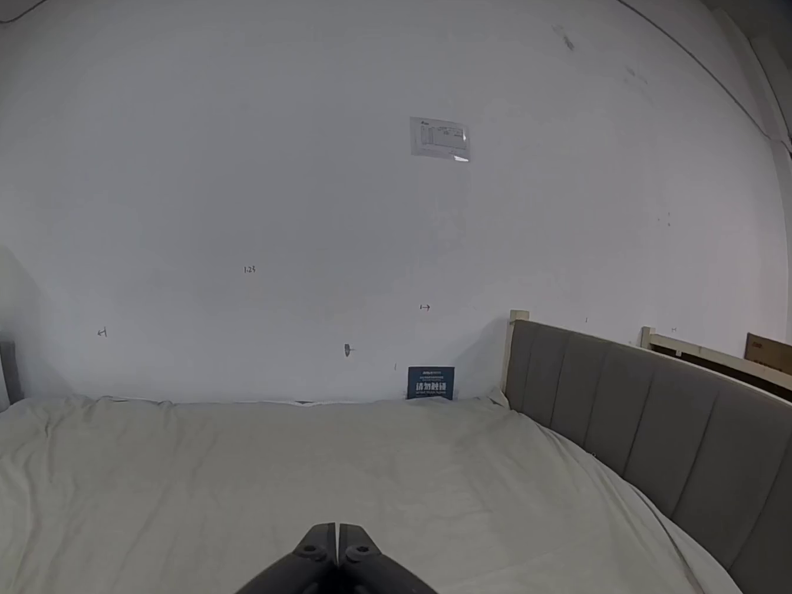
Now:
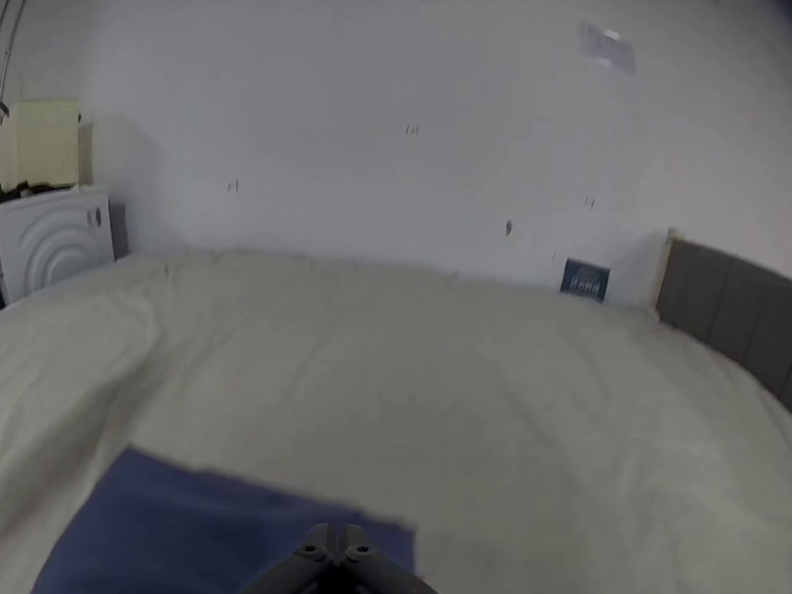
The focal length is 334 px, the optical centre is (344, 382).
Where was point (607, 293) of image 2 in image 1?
[455, 390]
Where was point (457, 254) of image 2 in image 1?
[302, 382]
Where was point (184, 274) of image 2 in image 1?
[59, 436]
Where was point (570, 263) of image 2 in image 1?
[413, 370]
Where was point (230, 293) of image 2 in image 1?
[90, 466]
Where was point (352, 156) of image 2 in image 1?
[199, 301]
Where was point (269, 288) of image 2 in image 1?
[122, 458]
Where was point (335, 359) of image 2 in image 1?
[152, 546]
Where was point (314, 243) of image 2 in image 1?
[176, 385]
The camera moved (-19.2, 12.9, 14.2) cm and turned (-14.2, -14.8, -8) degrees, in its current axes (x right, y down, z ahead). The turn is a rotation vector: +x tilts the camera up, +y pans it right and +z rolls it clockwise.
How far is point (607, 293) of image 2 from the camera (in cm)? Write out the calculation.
In image 1: (455, 390)
Lens distortion: too large to triangulate
Depth by eye ≈ 90.6 cm
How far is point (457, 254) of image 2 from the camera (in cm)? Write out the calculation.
In image 1: (302, 382)
Lens distortion: too large to triangulate
Depth by eye ≈ 100.6 cm
